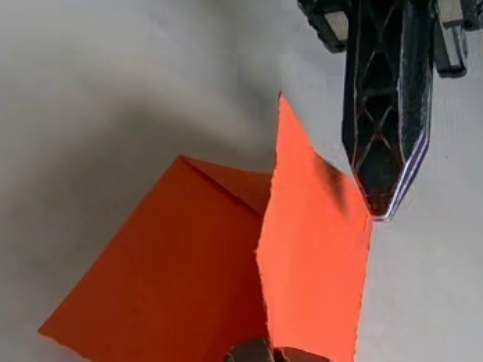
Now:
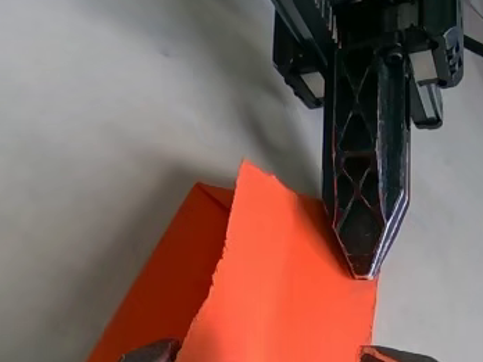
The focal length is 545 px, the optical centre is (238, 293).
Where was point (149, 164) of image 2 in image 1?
[128, 119]
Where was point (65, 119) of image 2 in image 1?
[47, 66]
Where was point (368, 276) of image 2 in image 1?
moved
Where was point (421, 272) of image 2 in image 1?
[403, 260]
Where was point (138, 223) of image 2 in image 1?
[107, 174]
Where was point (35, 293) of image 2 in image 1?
out of view
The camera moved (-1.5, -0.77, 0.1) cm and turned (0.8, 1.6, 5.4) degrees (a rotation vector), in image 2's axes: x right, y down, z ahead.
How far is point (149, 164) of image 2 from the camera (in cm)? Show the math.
Same point in image 1: (128, 119)
Lens distortion: small
With the camera's turn undone = (128, 119) rotated by (-0.8, -1.6, -5.4) degrees = (97, 138)
Shift in x = 97 - 149 = -52 px
Pixels from centre = 97 - 238 = -141 px
Depth = (focal length * move right - pixels from centre * move ahead) / shift = (545 * (-1.5) - (-141) * 0.1) / (-52) = (-817.5 - (-14.1)) / (-52) = -803.4 / (-52) = 15.4 cm
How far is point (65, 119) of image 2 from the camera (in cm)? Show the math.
Same point in image 1: (47, 66)
Lens distortion: small
With the camera's turn undone = (47, 66) rotated by (-0.8, -1.6, -5.4) degrees = (10, 92)
Shift in x = 10 - 65 = -55 px
Pixels from centre = 10 - 238 = -228 px
Depth = (focal length * move right - pixels from centre * move ahead) / shift = (545 * (-1.5) - (-228) * 0.1) / (-55) = (-817.5 - (-22.8)) / (-55) = -794.7 / (-55) = 14.4 cm
